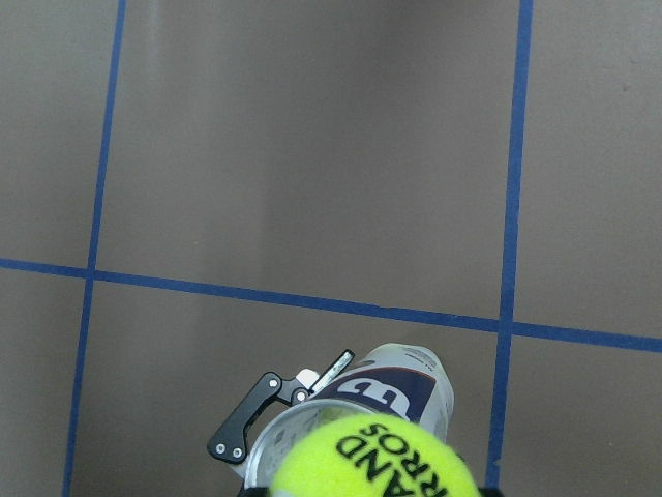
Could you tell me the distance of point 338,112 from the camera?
420 mm

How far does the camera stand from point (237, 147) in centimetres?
44.7

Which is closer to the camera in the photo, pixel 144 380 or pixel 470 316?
pixel 470 316

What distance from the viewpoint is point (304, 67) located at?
1.417ft

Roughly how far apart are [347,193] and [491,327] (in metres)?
0.161

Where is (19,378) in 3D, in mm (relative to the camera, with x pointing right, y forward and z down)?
(-333, 507, 141)

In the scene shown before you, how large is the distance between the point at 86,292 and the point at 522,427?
425 mm

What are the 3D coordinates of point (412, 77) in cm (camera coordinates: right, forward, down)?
(6.8, 40.2, -14.3)

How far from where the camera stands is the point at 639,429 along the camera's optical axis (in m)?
0.338

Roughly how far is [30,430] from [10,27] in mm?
449

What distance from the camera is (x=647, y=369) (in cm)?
33.9

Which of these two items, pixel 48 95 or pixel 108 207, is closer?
pixel 108 207

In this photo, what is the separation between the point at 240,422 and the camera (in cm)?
29.2

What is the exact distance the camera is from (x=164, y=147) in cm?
47.1

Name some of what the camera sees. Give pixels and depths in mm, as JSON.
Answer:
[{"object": "can", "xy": [403, 389], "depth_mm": 236}, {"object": "ball", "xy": [379, 462], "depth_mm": 109}]

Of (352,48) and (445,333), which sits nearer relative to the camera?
(445,333)

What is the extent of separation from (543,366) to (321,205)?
0.718 ft

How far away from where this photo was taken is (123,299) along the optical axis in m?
0.474
